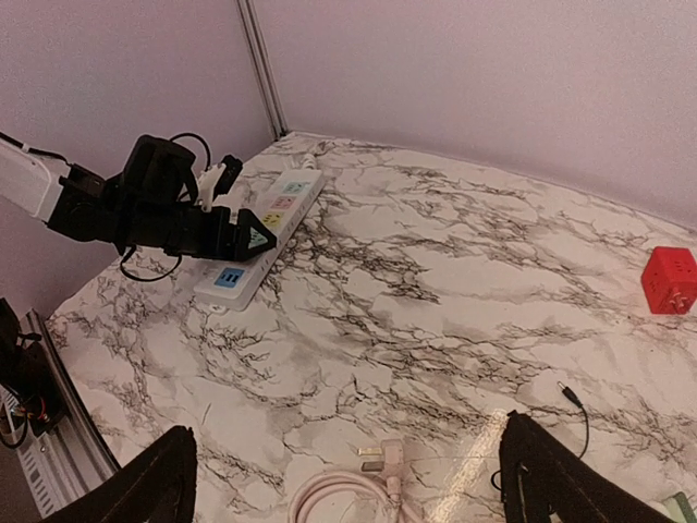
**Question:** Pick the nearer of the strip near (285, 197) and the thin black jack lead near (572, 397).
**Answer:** Going with the thin black jack lead.

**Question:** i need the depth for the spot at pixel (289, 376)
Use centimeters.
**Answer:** 39.3 centimeters.

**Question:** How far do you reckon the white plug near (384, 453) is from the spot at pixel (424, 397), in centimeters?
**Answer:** It comes to 8.6 centimeters.

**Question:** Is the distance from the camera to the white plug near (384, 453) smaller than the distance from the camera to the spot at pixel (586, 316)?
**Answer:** yep

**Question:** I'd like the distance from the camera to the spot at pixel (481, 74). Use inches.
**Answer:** It's about 21.2 inches away.

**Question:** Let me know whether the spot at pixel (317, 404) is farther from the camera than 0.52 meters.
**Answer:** nope

